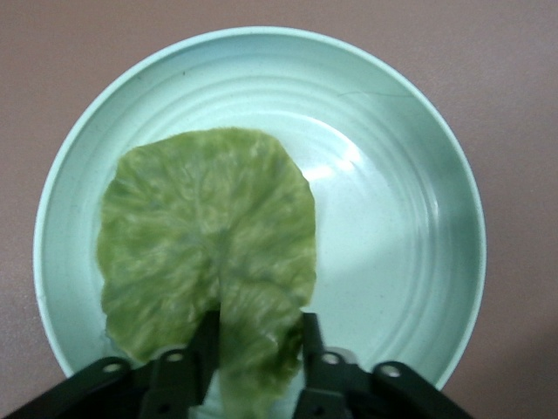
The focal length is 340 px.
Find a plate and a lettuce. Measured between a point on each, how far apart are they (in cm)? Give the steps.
Plate: pixel (410, 175), depth: about 16.7 cm
Lettuce: pixel (210, 236), depth: about 15.2 cm
Offset across the image: about 10.0 cm
Depth offset = 16.7 - 15.2 = 1.5 cm
Distance = sqrt(offset across the image^2 + depth offset^2) = sqrt(10.0^2 + 1.5^2) = 10.1 cm
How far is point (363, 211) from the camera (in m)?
0.170
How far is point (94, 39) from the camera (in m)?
0.167
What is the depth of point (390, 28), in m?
0.183
